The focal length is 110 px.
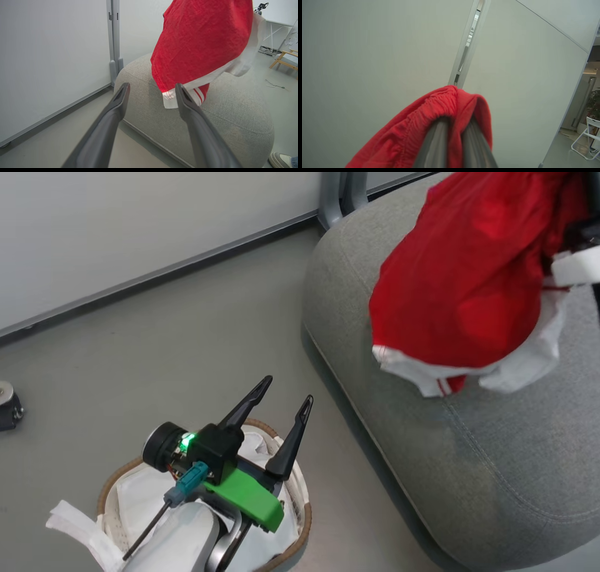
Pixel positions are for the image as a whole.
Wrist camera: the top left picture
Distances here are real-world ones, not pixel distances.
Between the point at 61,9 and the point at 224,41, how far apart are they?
536 mm

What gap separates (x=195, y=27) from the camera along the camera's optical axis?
0.661 feet

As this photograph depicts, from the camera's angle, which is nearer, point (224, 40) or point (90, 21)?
point (224, 40)

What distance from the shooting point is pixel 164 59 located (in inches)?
10.66

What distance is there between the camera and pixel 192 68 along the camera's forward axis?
231mm

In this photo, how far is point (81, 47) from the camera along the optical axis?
519mm

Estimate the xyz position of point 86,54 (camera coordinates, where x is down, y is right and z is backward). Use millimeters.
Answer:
(-126, -314, -552)

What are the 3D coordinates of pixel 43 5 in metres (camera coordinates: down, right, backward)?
(-0.246, -0.356, -0.350)

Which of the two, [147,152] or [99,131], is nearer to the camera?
[99,131]

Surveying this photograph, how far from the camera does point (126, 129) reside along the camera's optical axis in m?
0.581

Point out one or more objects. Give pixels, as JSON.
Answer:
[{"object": "shoe", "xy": [279, 159]}]

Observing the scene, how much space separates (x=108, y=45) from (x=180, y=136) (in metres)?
0.581

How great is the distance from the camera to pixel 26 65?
0.369 m

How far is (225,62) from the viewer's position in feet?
0.658

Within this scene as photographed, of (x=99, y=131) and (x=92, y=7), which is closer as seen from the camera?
(x=99, y=131)

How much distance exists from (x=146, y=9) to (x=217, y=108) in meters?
0.785

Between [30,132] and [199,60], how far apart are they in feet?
2.515

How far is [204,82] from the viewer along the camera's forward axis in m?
0.227
